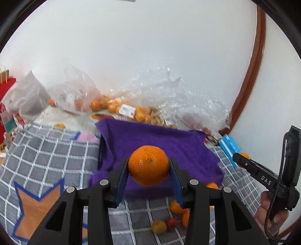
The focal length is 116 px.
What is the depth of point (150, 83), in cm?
40.3
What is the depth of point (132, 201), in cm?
18.2
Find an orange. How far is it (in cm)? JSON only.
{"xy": [148, 165], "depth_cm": 9.9}
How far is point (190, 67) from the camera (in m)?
0.441
